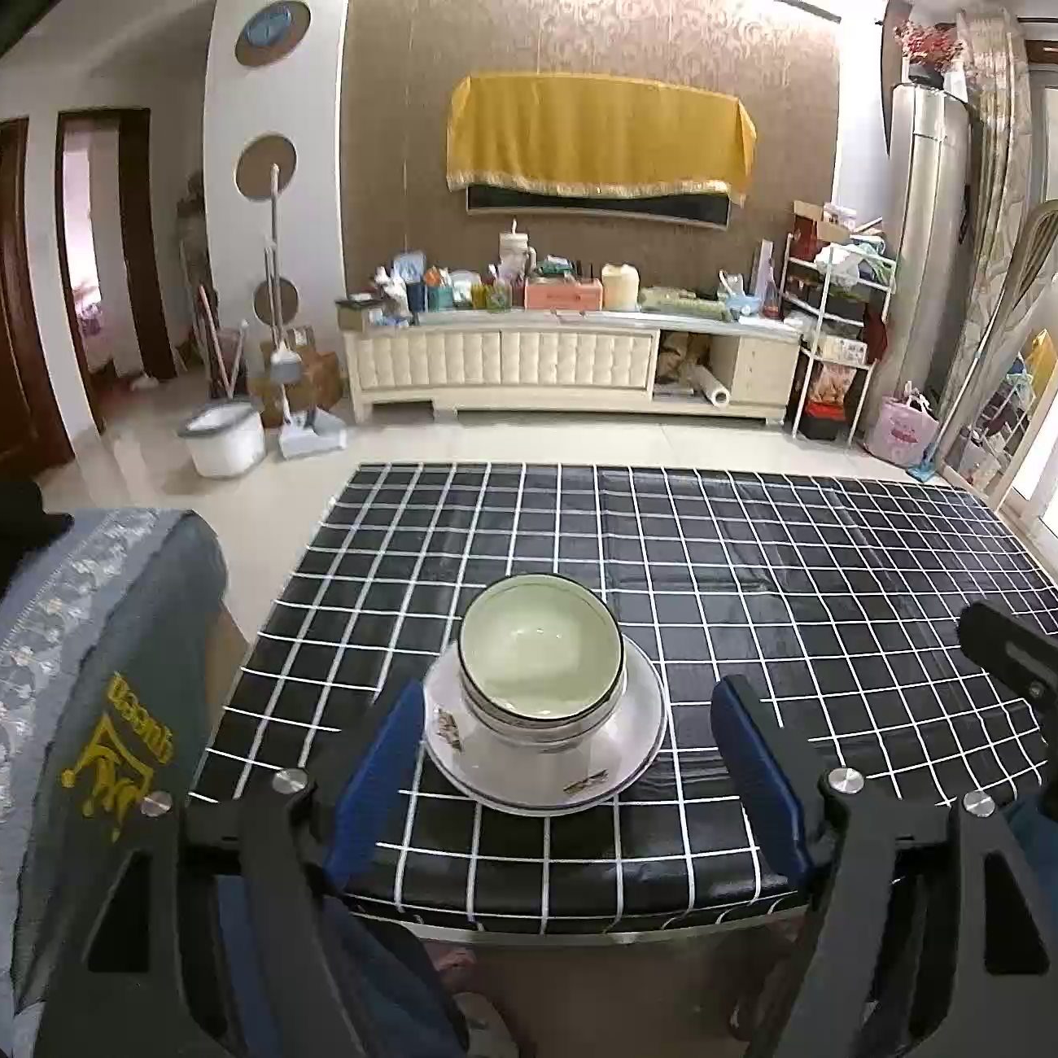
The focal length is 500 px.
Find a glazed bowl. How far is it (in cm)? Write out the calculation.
Pixel: (540, 648)
Edge pixels: (459, 659), (623, 659)
Size in the image = 623 − 459 = 164 px
Real size ≈ 10.3 cm
Depth = focal length × real size ÷ size in the image = 500 × 10.3 ÷ 164 = 31.4 cm
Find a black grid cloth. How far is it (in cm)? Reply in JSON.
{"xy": [825, 589], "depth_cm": 53.8}
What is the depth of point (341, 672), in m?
0.418
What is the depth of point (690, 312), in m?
1.723
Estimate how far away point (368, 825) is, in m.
0.076
